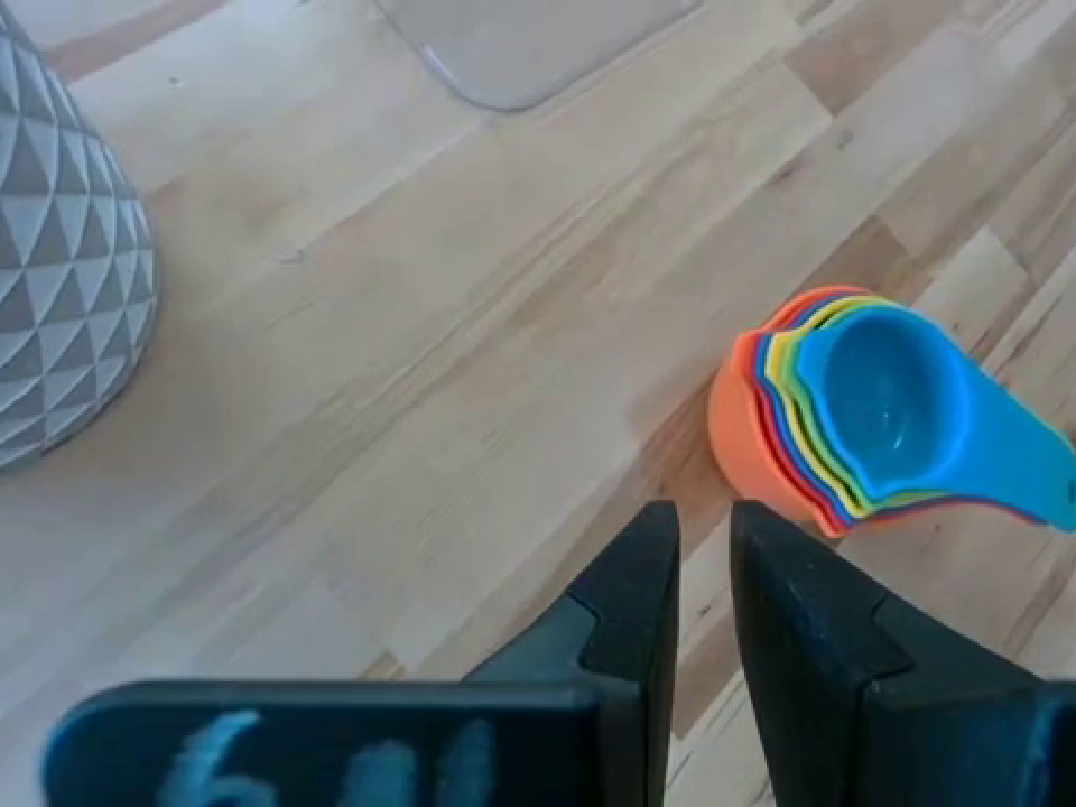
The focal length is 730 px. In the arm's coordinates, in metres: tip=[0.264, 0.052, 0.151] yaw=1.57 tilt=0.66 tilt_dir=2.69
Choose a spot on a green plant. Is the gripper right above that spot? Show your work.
Green plant: pixel (14, 247)
Where the gripper would land: (529, 568)
Gap right in the picture ≈ -0.125 m
Gap up in the picture ≈ 0.060 m
Picture right, in the arm's axes = (cos(yaw), sin(yaw)) = (cos(1.57), sin(1.57)) = (0.001, 1.000)
Picture up, in the arm's axes = (-sin(yaw), cos(yaw)) = (-1.000, 0.001)
Move = gap right × picture right + gap up × picture up = -0.125 × (0.001, 1.000) + 0.060 × (-1.000, 0.001) = (-0.060, -0.125) m
Target = tip + move = (0.264, 0.052) + (-0.060, -0.125) = (0.204, -0.073) m
Length of the move = √((-0.060)² + (-0.125)²) = 0.139 m
Lined up (within 0.02 m)? 0.139 ≥ 0.02, so no
